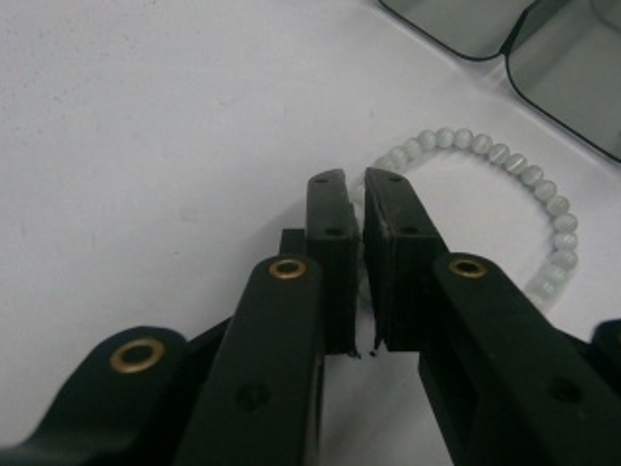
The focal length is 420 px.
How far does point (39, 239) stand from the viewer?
0.107 meters

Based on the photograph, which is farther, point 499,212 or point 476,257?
point 499,212

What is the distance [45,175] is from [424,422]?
0.375 ft

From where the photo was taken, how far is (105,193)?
114 millimetres

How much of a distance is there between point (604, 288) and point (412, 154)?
0.211ft

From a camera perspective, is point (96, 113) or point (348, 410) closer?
point (348, 410)

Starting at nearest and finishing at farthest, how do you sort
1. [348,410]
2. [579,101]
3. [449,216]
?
[348,410]
[449,216]
[579,101]

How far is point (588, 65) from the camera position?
0.146 m

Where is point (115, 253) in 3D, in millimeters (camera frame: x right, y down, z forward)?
(-48, 5, 106)

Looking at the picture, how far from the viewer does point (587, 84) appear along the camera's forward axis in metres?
0.142

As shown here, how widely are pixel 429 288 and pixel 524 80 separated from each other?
102 millimetres

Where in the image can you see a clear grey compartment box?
[620,88]

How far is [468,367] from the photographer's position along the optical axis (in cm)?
6.3

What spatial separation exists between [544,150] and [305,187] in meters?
0.077

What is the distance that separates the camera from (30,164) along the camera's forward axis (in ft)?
0.382

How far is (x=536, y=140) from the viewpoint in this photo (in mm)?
130

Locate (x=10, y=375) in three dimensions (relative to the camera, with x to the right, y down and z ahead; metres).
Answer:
(-0.064, 0.031, 0.093)

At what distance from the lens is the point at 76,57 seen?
0.440 ft
